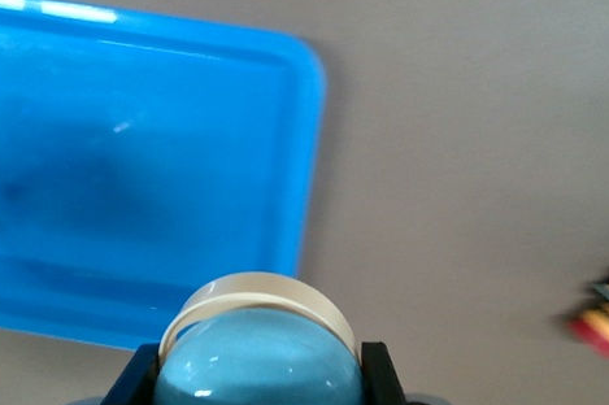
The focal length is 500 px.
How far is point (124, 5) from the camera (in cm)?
36.7
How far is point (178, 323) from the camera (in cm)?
14.5
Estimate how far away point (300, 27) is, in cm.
36.3
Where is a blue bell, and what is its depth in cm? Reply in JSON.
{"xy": [256, 393], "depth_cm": 11.8}
